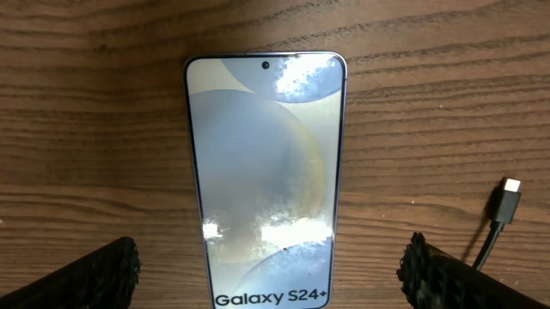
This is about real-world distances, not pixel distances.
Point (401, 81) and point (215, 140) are 10.1 cm apart.
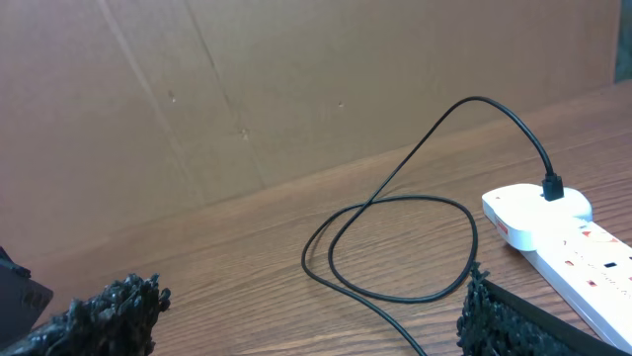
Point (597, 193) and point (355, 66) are 38.6 cm apart.
